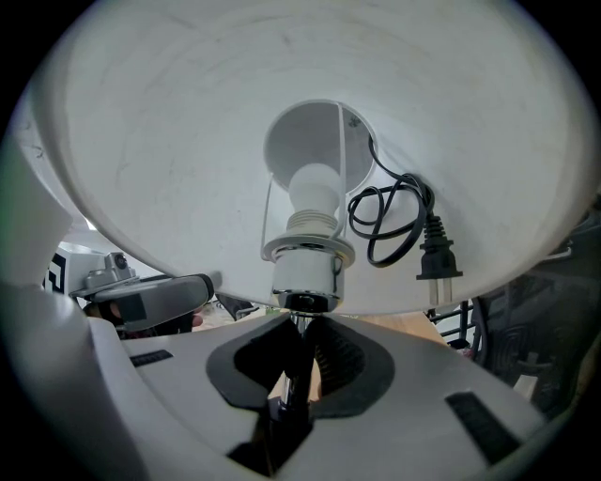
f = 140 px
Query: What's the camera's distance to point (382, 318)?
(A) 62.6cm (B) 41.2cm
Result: (A) 62.6cm
